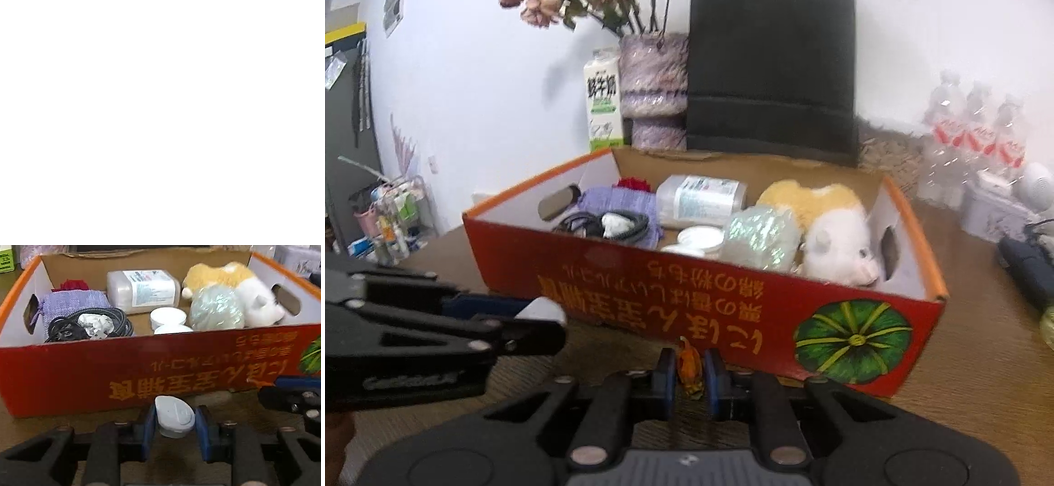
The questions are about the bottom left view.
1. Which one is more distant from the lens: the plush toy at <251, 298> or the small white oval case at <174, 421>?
the plush toy
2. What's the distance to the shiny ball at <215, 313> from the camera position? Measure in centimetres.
29cm
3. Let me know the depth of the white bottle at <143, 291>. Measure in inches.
12in
